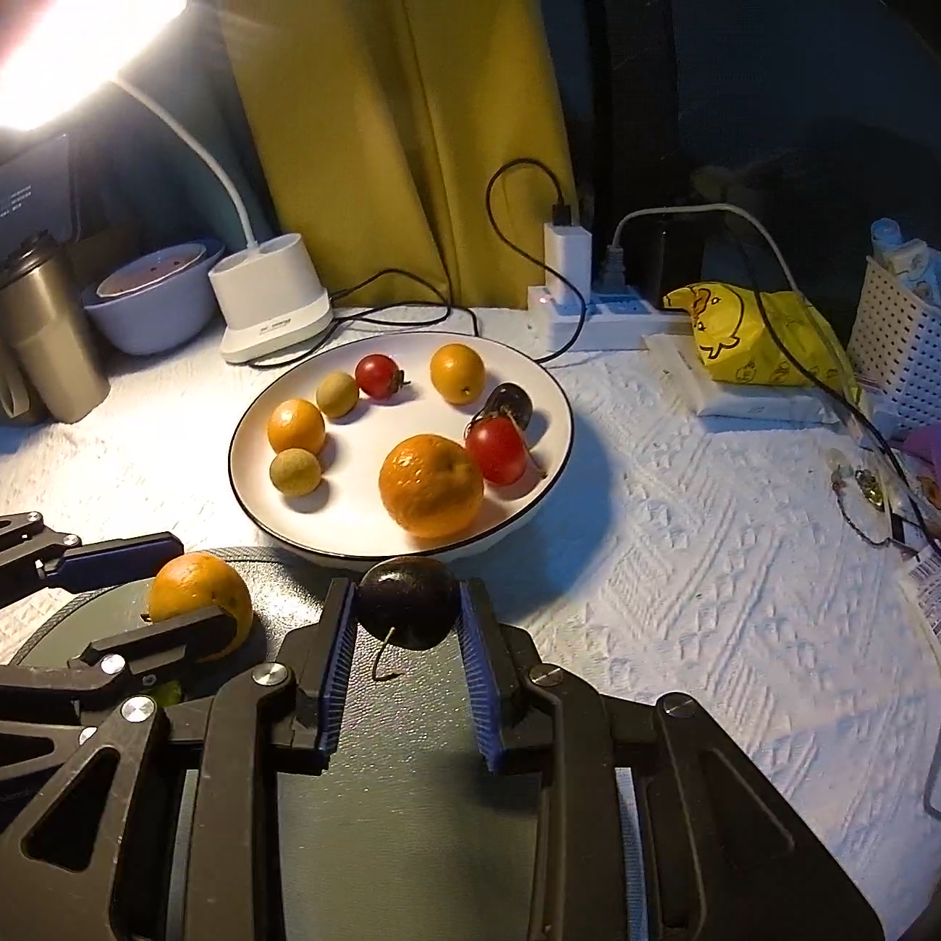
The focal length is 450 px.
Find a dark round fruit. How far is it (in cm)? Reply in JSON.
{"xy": [410, 593], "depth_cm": 11.5}
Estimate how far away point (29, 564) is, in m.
0.123
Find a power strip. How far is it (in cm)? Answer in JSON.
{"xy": [619, 321], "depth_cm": 28.5}
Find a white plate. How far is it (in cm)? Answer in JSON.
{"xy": [341, 524], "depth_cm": 21.0}
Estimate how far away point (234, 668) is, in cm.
16.3
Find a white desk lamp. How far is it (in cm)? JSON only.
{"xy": [273, 299], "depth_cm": 36.1}
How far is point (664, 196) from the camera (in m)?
0.292
